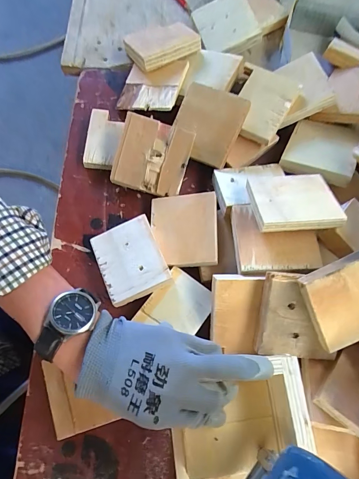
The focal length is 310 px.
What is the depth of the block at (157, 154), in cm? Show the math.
Edge pixels: (159, 121), (139, 191)
Physical span ≈ 9.5 cm
Apparent span = √((159 - 139)² + (191 - 121)²) = 73 px
Distance from the camera = focal length · physical span / apparent span = 310 · 9.5 / 73 = 40.3 cm
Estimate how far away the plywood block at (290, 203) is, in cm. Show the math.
Edge pixels: (250, 205), (337, 200)
Physical span ≈ 10.2 cm
Apparent span = √((337 - 250)² + (205 - 200)²) = 87 px
Distance from the camera = focal length · physical span / apparent span = 310 · 10.2 / 87 = 36.3 cm
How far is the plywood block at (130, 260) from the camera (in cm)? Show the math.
Edge pixels: (114, 226), (144, 296)
Physical span ≈ 9.1 cm
Apparent span = √((144 - 114)² + (296 - 226)²) = 76 px
Distance from the camera = focal length · physical span / apparent span = 310 · 9.1 / 76 = 37.1 cm
